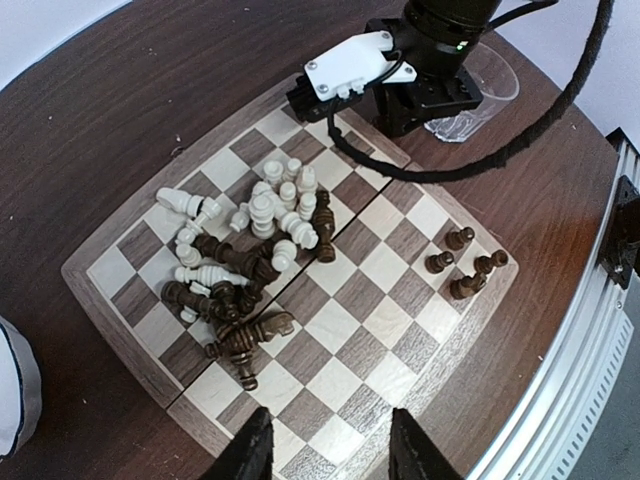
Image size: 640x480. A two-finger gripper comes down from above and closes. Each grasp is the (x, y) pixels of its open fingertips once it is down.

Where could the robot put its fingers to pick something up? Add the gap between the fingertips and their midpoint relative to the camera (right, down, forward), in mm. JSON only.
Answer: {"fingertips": [[459, 312], [462, 263]], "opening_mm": 41, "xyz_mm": [106, 30, 255]}

